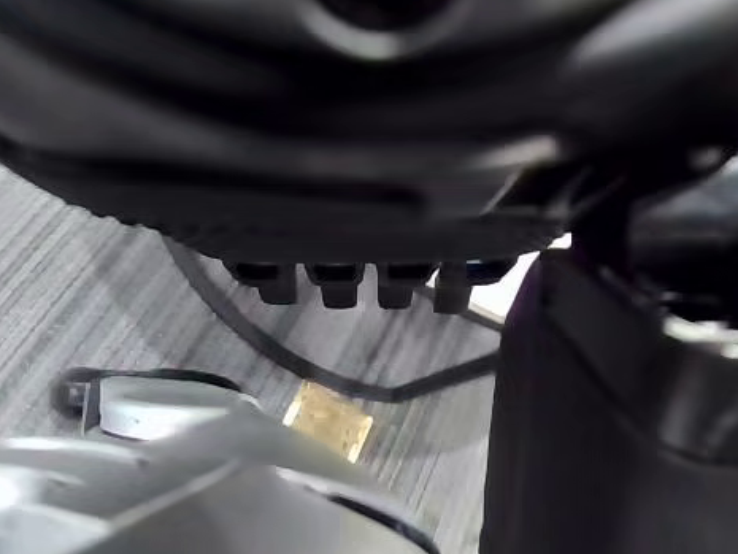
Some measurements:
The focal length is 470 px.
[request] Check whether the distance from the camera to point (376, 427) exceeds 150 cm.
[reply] no
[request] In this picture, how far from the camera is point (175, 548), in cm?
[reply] The camera sees point (175, 548) at a depth of 7.6 cm.
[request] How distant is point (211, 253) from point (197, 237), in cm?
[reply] Measured point to point, point (197, 237) and point (211, 253) are 1.2 cm apart.
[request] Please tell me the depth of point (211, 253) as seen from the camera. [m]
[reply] Along the camera's viewing axis, point (211, 253) is 0.087 m out.
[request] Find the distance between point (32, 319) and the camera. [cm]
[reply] The distance from the camera to point (32, 319) is 57.1 cm.
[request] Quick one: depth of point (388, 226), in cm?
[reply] Point (388, 226) lies at roughly 6.7 cm from the camera.
